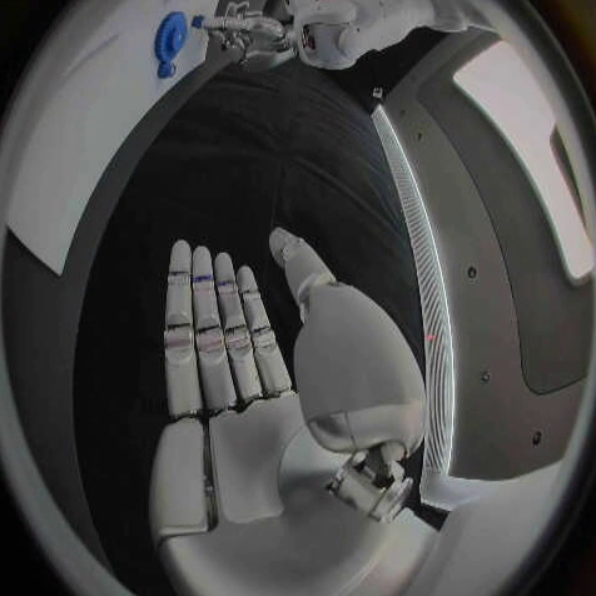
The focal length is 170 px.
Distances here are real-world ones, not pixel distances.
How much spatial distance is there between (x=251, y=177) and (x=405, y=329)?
3.537 feet

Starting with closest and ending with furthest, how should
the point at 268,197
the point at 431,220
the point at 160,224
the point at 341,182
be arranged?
the point at 160,224
the point at 268,197
the point at 341,182
the point at 431,220

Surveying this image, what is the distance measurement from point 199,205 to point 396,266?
1.130m

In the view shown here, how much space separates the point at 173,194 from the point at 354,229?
0.903 meters

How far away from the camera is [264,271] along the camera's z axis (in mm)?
620

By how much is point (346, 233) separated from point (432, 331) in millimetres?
884

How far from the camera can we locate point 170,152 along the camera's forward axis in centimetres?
53.4

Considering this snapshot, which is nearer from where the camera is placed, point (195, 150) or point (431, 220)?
point (195, 150)

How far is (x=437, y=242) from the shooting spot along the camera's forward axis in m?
1.198

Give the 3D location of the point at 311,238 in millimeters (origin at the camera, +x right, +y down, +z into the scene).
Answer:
(60, -216, 746)

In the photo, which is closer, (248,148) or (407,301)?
(248,148)

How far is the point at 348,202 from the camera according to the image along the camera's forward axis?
93.4 centimetres

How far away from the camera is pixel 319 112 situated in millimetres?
1133

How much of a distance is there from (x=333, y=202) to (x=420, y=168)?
4.746 ft

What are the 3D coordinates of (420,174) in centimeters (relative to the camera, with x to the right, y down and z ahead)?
(133.0, -107.2, 137.0)

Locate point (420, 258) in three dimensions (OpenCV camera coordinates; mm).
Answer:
(978, -253, 1136)

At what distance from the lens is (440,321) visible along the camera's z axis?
3.418 ft

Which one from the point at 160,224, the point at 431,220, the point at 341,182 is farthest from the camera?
the point at 431,220

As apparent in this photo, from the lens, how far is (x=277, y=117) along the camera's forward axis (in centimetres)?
88.3

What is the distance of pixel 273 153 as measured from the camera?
30.72 inches

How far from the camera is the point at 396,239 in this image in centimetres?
108.0

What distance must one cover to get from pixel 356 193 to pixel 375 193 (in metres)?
0.241
